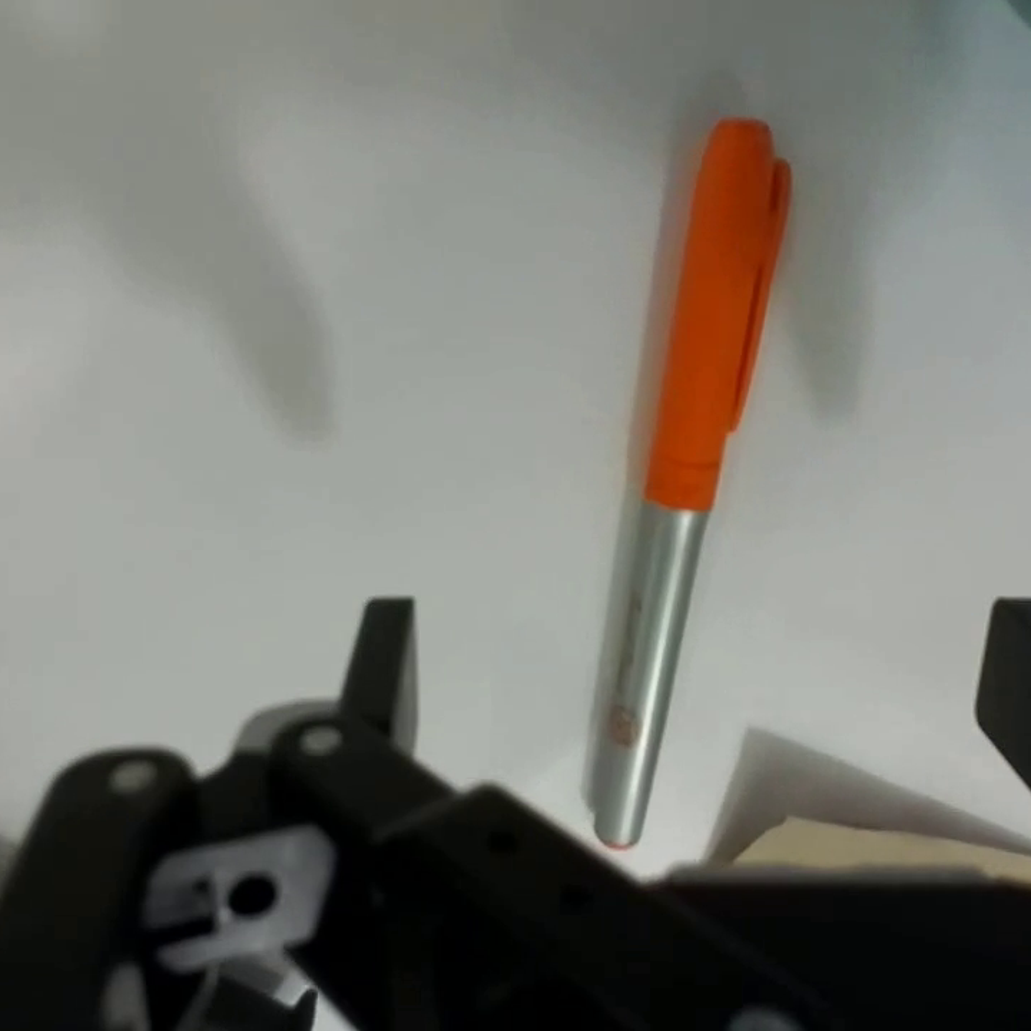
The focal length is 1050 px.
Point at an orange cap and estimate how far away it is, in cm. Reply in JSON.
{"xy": [741, 191], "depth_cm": 16.8}
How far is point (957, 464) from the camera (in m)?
0.20
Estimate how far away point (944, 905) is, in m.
0.09
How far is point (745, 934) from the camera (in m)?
0.09
